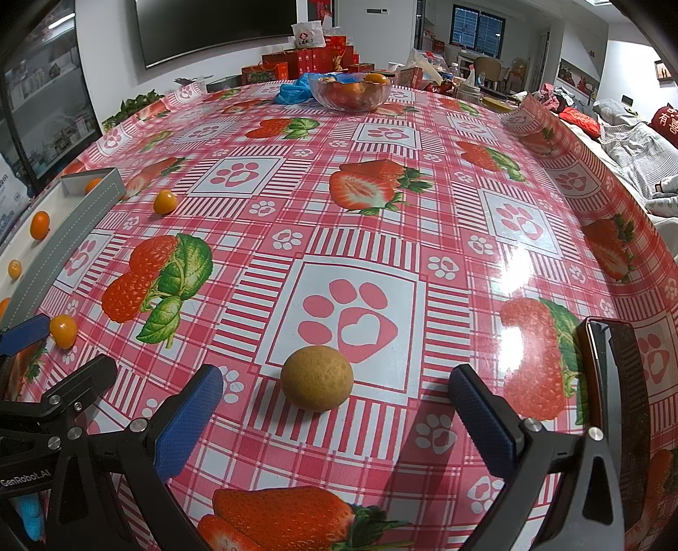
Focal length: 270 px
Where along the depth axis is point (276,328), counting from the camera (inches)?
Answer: Close to 5.0 inches.
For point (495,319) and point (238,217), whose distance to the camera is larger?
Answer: Point (238,217) is deeper.
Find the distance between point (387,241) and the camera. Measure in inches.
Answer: The camera is 6.5 inches from point (387,241).
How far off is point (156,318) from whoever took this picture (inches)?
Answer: Somewhere near 5.0 inches.
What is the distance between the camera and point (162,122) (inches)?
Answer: Point (162,122) sits about 15.7 inches away.
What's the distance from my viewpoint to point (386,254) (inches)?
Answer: Maybe 6.2 inches.
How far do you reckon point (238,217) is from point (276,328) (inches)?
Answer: The distance is about 3.8 inches.
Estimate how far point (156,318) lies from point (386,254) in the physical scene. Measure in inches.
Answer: Roughly 5.5 inches in a straight line.
